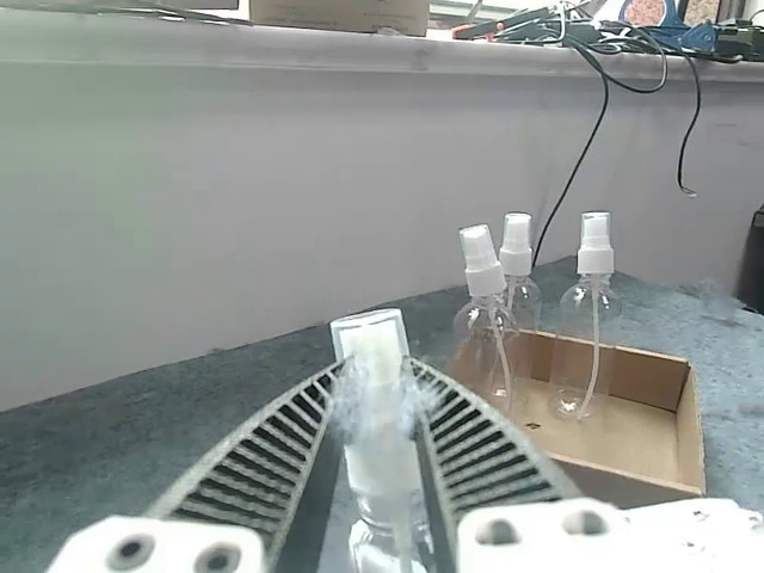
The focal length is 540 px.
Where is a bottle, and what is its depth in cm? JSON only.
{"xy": [590, 305], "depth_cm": 35.2}
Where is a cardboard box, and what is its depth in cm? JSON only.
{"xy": [635, 454], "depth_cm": 35.3}
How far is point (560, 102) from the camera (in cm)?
64.2
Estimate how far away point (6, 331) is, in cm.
38.1
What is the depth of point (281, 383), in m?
0.446
